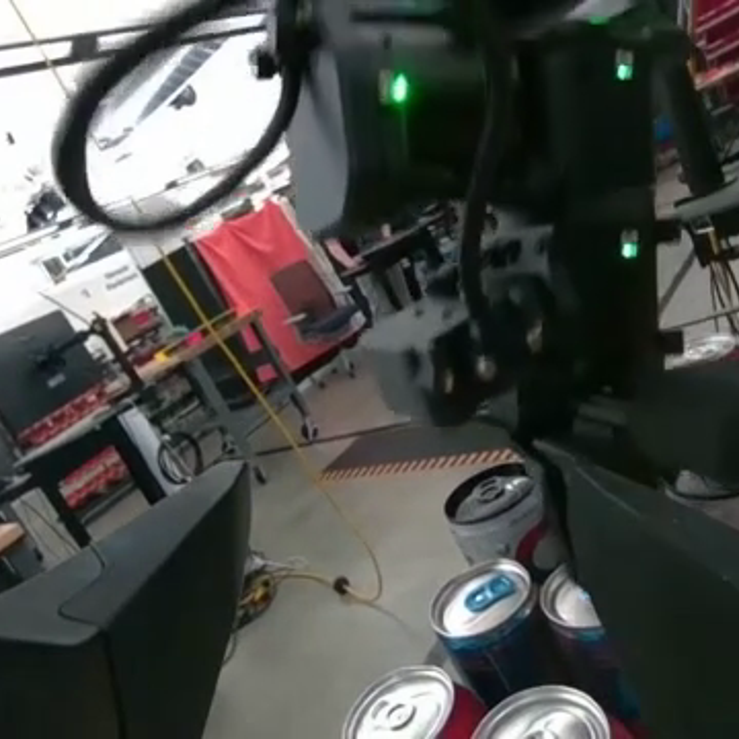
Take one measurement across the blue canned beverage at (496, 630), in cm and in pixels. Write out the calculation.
True span ≈ 4.3 cm
Endpoints: (448, 650), (538, 613)
Apparent span = √((538 − 448)² + (650 − 613)²) = 97 px
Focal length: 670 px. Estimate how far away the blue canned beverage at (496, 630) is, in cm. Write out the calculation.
Distance = focal length × true span / apparent span = 670 × 4.3 / 97 = 29.7 cm
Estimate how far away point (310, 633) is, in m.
2.396
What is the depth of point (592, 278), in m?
0.228
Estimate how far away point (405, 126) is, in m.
0.196
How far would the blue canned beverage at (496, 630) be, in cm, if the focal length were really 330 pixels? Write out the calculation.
Distance = focal length × true span / apparent span = 330 × 4.3 / 97 = 14.6 cm
